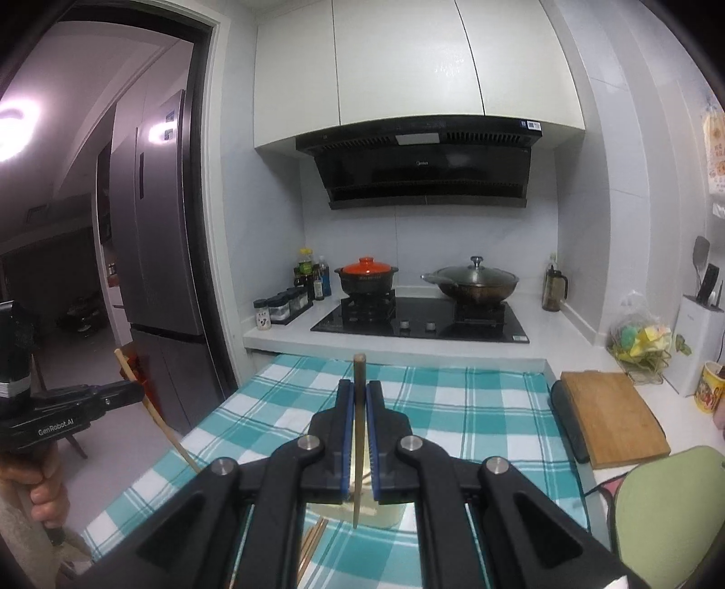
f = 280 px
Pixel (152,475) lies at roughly 40 cm from the camera.
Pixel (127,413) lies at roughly 157 cm from the camera.
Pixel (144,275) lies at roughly 104 cm from the camera.
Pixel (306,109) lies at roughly 81 cm from the camera.
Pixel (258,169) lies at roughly 98 cm from the camera.
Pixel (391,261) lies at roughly 130 cm from the camera.
